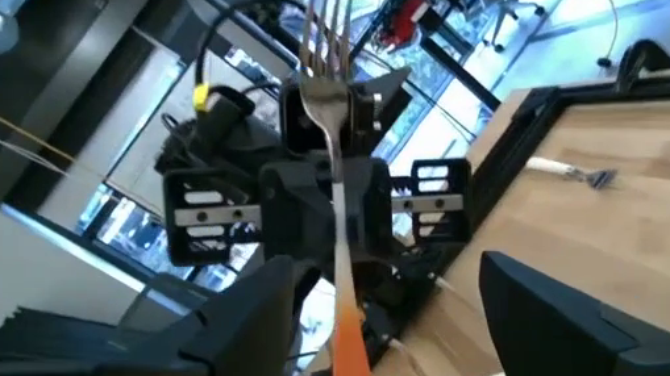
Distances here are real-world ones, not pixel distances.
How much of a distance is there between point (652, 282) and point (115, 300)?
335.2 cm

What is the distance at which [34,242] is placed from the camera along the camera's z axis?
291.0cm

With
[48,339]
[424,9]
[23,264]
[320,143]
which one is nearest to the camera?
[320,143]

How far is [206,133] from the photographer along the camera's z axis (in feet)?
1.045

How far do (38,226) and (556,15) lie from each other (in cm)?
384.6

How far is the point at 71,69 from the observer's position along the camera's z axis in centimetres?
288.0

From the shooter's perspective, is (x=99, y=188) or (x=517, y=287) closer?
(x=517, y=287)

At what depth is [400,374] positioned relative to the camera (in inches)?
21.42

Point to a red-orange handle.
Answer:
(352, 354)

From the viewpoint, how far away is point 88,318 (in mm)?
3004

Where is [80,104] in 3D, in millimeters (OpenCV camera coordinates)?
(-1711, -563, 2929)

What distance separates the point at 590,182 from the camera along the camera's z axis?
469 mm

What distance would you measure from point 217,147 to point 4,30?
126.21 inches

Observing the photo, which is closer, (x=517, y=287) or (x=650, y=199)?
(x=517, y=287)

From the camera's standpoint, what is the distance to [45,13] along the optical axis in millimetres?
2826

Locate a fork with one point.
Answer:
[333, 159]

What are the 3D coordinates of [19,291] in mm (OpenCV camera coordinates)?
(-2109, 690, 2870)

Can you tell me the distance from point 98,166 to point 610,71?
3168mm

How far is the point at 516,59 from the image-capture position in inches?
122.17
